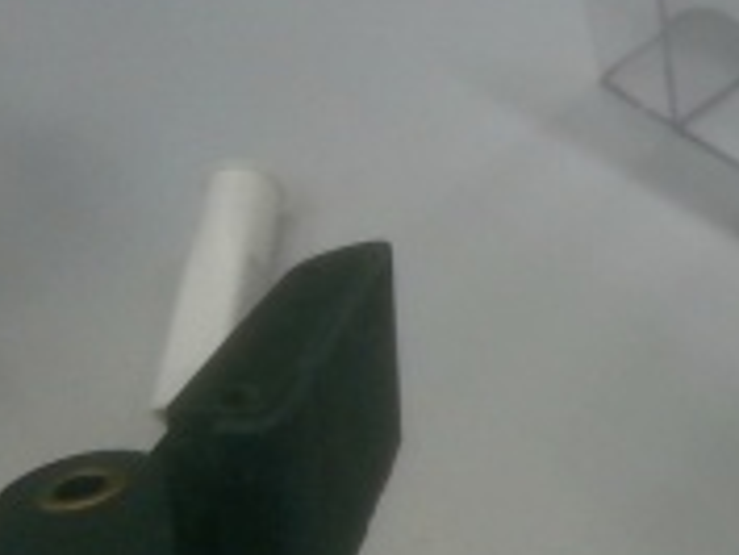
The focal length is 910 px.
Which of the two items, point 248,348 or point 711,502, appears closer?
point 248,348

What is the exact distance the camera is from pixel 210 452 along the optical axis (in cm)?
6.9

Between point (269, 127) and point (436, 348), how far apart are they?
134 mm

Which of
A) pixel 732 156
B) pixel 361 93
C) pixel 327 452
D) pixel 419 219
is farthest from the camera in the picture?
pixel 361 93

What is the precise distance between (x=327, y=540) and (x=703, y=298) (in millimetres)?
193

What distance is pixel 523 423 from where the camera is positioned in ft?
0.784

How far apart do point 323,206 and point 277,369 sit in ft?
0.809

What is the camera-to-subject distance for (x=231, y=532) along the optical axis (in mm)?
71

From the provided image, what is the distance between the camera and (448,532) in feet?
0.745

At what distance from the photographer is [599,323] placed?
0.251 m

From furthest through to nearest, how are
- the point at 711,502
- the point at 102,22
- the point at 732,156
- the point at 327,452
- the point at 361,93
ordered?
the point at 102,22
the point at 361,93
the point at 732,156
the point at 711,502
the point at 327,452

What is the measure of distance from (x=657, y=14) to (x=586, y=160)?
0.056m

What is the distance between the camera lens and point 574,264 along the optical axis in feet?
0.878

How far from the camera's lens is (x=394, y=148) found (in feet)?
1.078

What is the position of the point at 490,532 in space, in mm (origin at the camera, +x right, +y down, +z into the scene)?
(30, 62, 223)

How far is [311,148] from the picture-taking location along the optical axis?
343 millimetres

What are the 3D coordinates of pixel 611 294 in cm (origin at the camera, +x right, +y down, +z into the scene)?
(7.0, 0.5, 25.6)

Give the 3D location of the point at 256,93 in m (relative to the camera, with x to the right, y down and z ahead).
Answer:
(-0.042, -0.073, 0.375)

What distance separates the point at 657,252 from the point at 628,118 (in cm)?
6.3

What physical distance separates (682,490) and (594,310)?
0.061 m

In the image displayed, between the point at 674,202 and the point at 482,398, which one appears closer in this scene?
the point at 482,398

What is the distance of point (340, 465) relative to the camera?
8.1cm

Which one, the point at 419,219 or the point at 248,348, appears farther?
the point at 419,219
